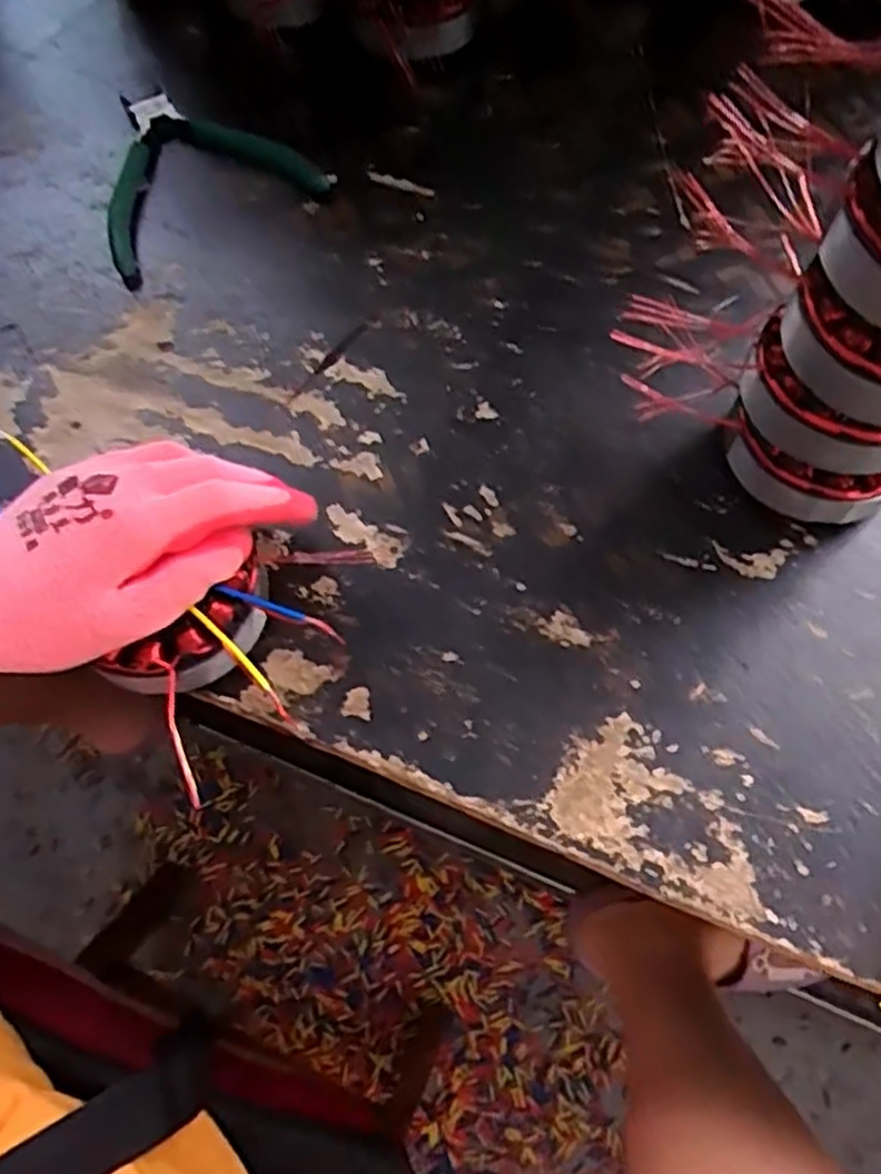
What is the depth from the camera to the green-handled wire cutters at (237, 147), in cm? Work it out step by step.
Edges: (112, 192), (331, 191)
Real span across the view ≈ 13.7 cm
Apparent span = √((331 - 112)² + (192 - 191)²) = 219 px
Focal length ≈ 800 px
Distance = focal length × real span / apparent span = 800 × 13.7 / 219 = 50.0 cm
